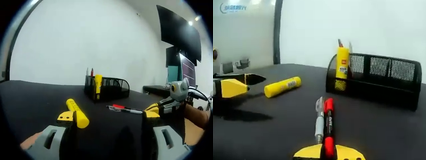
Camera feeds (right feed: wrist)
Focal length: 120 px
Depth estimate for the grey-white pen at [319, 119], please. Answer in mm. Return JSON.
Answer: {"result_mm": 165}
Quick one: depth of the upright yellow glue stick at [343, 65]? Answer in mm. Return JSON.
Answer: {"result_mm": 291}
distance the grey-white pen at [319, 119] and the upright yellow glue stick at [343, 65]
Answer in mm. Return JSON.
Answer: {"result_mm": 166}
The point at [299, 51] or the point at [264, 75]: which one is farther away from the camera? Return JSON.
Answer: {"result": "point at [299, 51]"}
